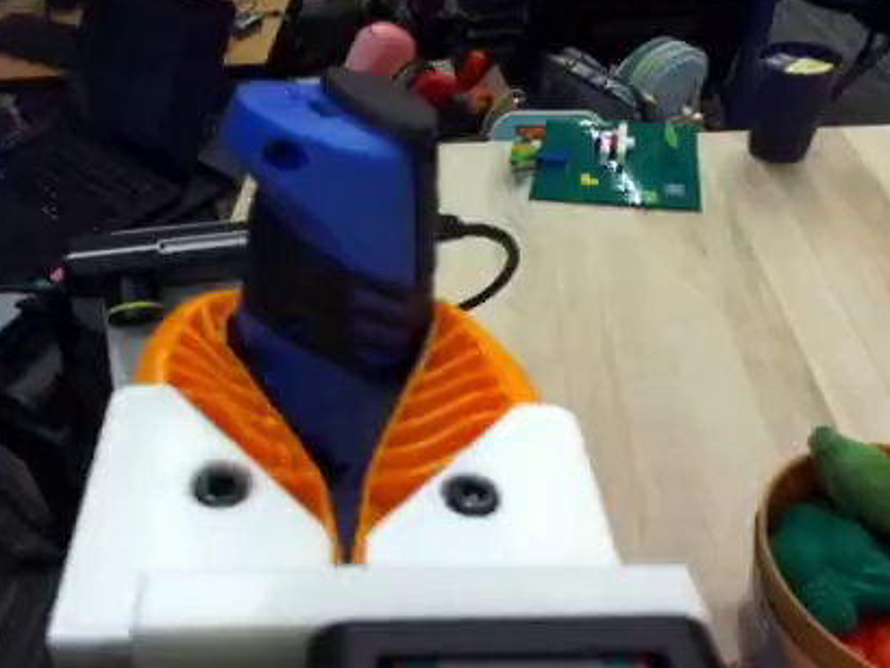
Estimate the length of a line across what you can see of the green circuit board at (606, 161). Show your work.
True size ~ 16.5 cm
Endpoints: (536, 157), (696, 168)
Size in the image = sqrt((696 - 536)**2 + (168 - 157)**2) = 160 px
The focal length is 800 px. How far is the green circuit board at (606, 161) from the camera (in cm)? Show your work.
Distance = focal length * true size / size in the image = 800 * 16.5 / 160 = 82.5 cm
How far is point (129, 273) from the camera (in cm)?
31.8
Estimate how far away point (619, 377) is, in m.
0.617
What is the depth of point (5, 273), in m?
0.843
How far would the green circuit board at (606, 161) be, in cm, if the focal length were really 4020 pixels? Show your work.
Distance = focal length * true size / size in the image = 4020 * 16.5 / 160 = 414.6 cm
